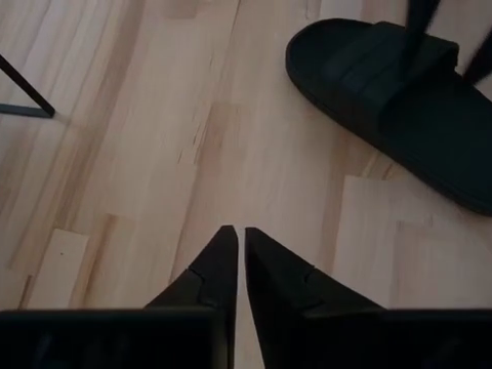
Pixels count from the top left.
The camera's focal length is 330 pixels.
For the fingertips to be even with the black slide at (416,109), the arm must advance 8 inches.
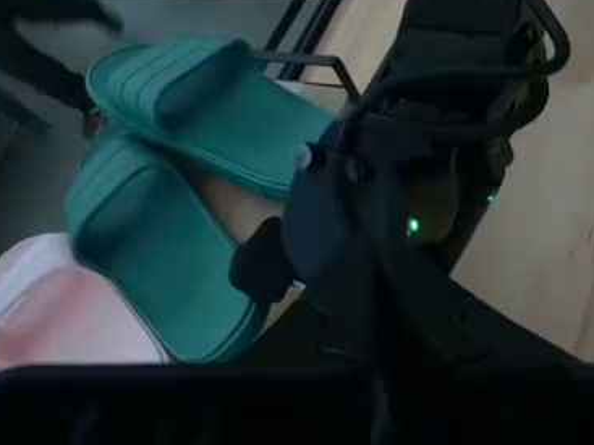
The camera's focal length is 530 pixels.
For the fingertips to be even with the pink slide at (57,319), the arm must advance 9 inches.
